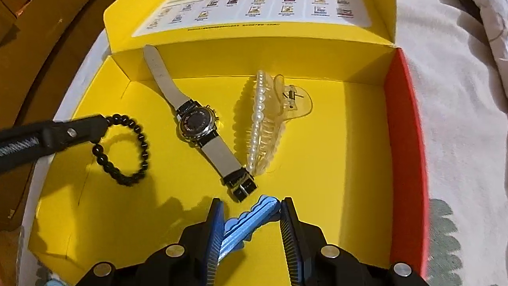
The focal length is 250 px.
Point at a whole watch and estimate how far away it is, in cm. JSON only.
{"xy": [197, 120], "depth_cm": 22.9}
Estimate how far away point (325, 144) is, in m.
0.203
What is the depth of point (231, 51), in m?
0.232
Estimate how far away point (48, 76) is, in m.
0.688
